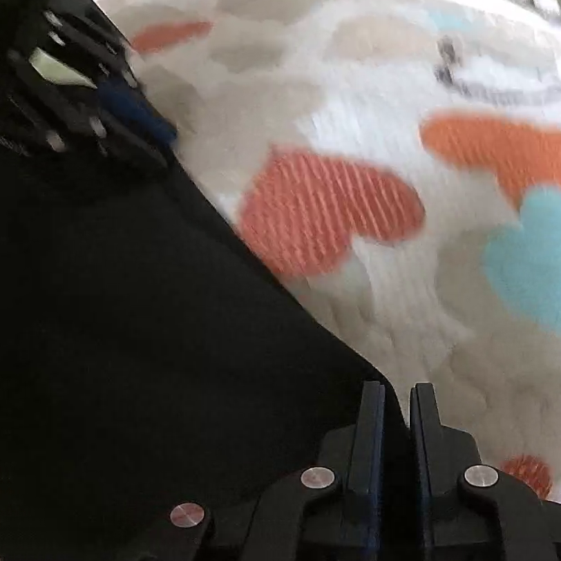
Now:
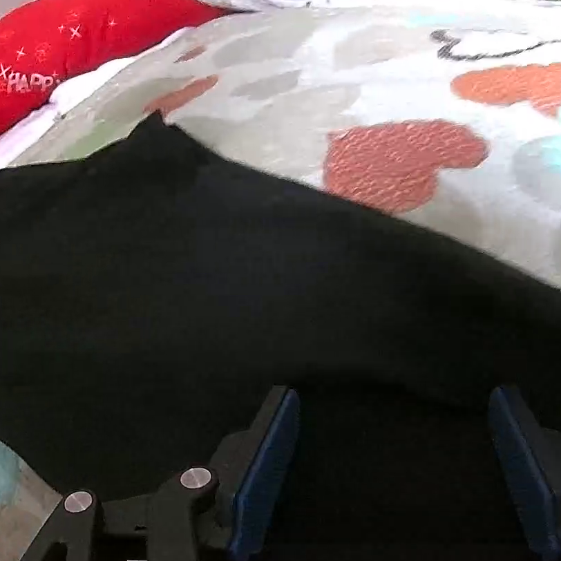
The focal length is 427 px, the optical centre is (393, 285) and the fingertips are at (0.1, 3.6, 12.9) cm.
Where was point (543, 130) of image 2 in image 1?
[493, 217]
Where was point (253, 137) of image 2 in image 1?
[204, 121]
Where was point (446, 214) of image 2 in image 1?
[338, 296]
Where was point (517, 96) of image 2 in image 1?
[488, 160]
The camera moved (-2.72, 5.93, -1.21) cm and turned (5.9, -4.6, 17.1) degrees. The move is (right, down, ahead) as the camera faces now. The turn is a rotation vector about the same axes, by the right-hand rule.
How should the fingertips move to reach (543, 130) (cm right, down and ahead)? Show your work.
Same point in image 1: (493, 217)
Lens distortion: too large to triangulate
Estimated depth ≈ 22.4 cm
Right of the camera ≈ 8.7 cm
Down from the camera ≈ -8.9 cm
From the fingertips = (right, down, depth) - fingertips = (8.7, -8.9, 22.4) - (0.1, 3.6, 12.9) = (8.6, -12.5, 9.5) cm
Would the fingertips close on that exact spot? no
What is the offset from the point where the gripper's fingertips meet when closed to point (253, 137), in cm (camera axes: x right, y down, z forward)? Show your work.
Same point in image 1: (204, 121)
Lens distortion: noticeable, but triangulation still works here
Without the rotation = (204, 121) rotated by (-5.9, 4.6, -17.1) degrees = (217, 227)
Shift in y = 227 - 137 = 90 px
Pixels from centre = 227 - 285 = -58 px
Depth = (focal length * move down - pixels from centre * move ahead) / shift = (427 * 5.93 - (-58) * (-1.21)) / 90 = (2532.11 - 70.18) / 90 = 2461.93 / 90 = 27.4 cm
Right of the camera ≈ -9.7 cm
Down from the camera ≈ -10.3 cm
From the fingertips = (right, down, depth) - fingertips = (-9.7, -10.3, 27.4) - (0.1, 3.6, 12.9) = (-9.8, -13.9, 14.5) cm
Would the fingertips close on that exact spot? no
